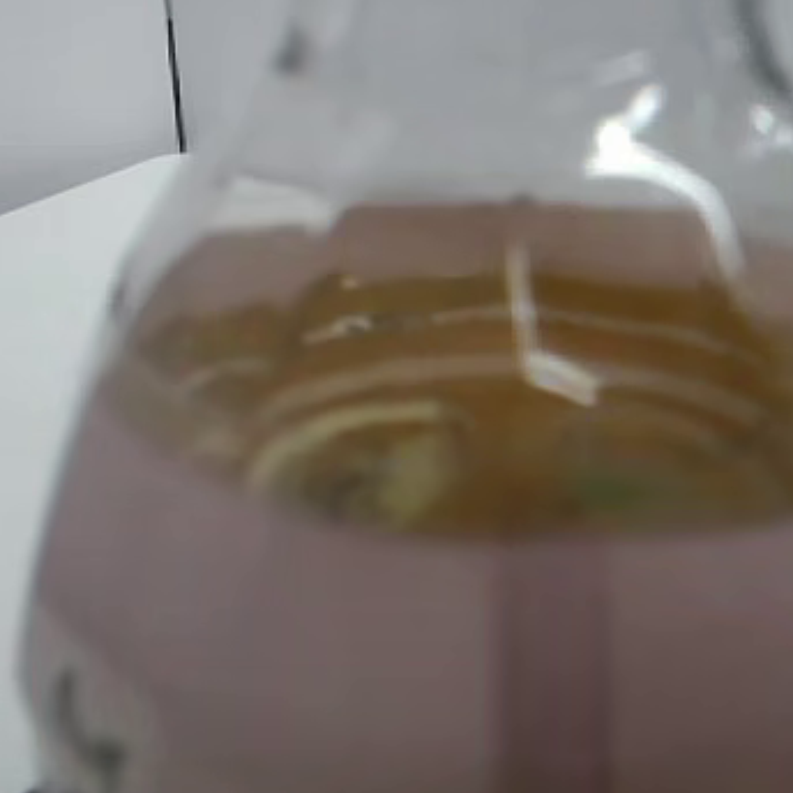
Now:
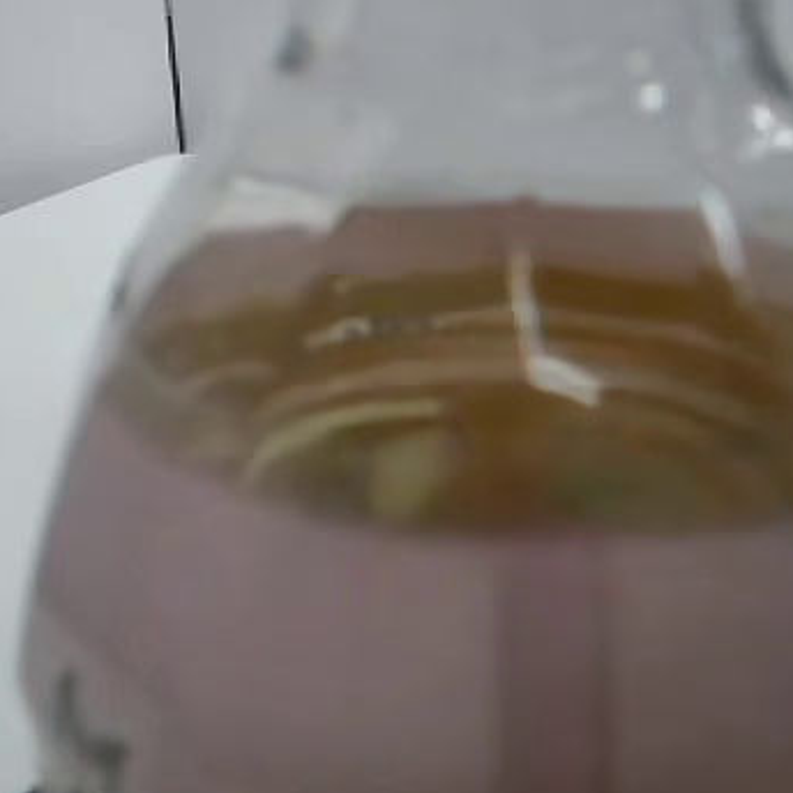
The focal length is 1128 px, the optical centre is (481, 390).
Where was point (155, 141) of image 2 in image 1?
[154, 141]
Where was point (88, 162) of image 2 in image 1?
[88, 163]
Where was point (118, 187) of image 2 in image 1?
[117, 188]
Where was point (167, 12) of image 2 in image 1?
[166, 13]
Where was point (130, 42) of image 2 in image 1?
[129, 43]
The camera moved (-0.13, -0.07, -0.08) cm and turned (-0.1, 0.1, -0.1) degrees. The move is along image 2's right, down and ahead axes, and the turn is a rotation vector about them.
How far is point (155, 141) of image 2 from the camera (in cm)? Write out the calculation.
Match in image 1: (154, 141)
Lens distortion: small
With the camera's turn undone = (154, 141) rotated by (0.1, -0.1, 0.1) degrees = (152, 138)
Disparity in x = 152 - 155 = -3 px, too small to triangulate
Estimated depth ~ 58.8 cm
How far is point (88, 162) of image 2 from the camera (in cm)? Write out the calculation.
Match in image 1: (88, 163)
Lens distortion: small
With the camera's turn undone = (88, 163) rotated by (0.1, -0.1, 0.1) degrees = (86, 160)
Disparity in x = 86 - 88 = -2 px, too small to triangulate
Estimated depth ~ 55.6 cm
